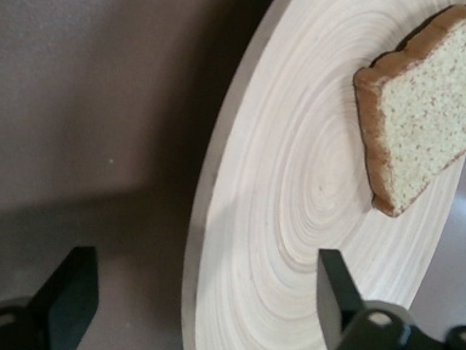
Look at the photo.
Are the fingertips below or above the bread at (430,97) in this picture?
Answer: In the picture, the fingertips are below the bread at (430,97).
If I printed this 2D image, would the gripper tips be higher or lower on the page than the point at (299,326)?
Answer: The gripper tips are higher in the 2D image.
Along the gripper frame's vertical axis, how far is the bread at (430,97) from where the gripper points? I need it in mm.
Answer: It's 55 millimetres up in the gripper's frame.
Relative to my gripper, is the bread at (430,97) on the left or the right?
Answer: Right, I think.
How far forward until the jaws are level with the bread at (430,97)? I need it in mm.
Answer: Around 145 millimetres to go.
